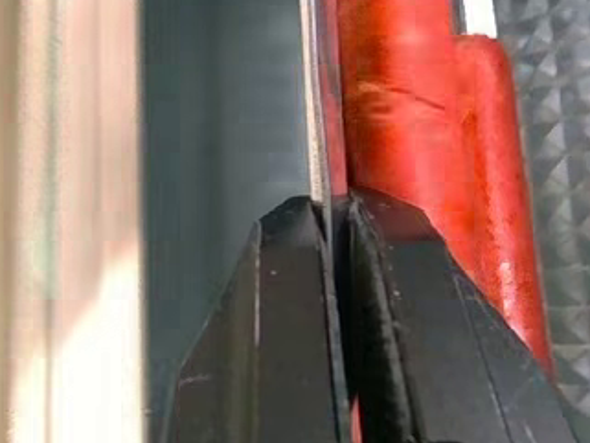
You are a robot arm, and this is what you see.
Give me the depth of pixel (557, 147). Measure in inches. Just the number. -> 10.6
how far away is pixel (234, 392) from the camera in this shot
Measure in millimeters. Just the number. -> 65
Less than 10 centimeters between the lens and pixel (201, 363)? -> Yes
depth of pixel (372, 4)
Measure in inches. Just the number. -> 4.1
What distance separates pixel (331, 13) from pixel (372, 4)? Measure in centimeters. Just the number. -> 0.6
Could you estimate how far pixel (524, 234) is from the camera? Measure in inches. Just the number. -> 5.8
